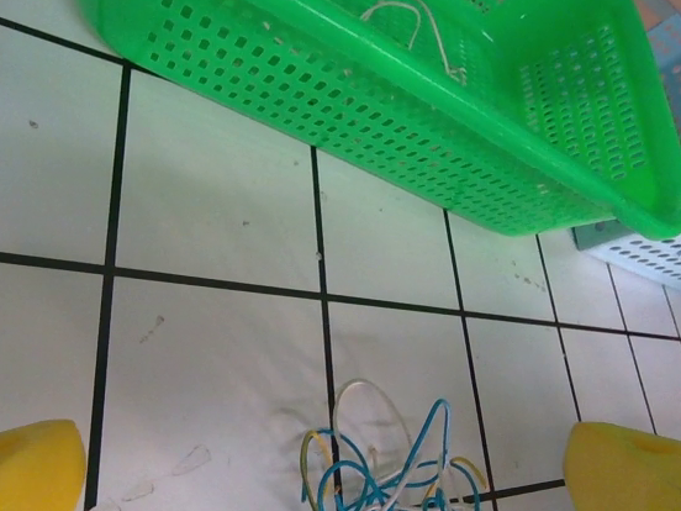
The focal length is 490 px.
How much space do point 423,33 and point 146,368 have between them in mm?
311

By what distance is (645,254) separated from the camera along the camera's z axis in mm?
402

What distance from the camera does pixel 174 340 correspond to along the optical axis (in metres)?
0.189

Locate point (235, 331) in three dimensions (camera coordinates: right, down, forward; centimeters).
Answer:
(-4.5, 3.2, 20.5)

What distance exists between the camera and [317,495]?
0.654 feet

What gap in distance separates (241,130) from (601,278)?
1.071 ft

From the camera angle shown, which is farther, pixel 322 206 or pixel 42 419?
pixel 322 206

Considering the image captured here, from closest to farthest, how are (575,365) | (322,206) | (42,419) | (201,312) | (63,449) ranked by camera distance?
(63,449)
(42,419)
(201,312)
(322,206)
(575,365)

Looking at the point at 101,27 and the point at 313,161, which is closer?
the point at 101,27

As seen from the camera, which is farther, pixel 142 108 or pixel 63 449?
pixel 142 108

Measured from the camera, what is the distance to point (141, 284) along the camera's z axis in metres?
0.188

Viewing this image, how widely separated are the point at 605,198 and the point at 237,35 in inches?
6.99

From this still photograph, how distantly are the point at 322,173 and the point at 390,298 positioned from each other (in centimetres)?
7.7

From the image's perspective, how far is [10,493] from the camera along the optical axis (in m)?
0.070

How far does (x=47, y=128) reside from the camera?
18.7 centimetres

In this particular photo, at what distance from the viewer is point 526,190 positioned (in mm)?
262

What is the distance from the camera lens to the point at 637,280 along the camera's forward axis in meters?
0.452

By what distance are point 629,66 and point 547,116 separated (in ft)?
0.196

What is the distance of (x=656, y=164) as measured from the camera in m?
0.312

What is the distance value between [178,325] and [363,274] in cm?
10.4

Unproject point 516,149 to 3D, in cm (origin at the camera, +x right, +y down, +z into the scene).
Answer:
(7.1, -4.3, 20.2)

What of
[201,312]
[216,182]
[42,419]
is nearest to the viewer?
[42,419]

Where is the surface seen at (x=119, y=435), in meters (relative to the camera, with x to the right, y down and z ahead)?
(-0.078, 0.063, 0.165)
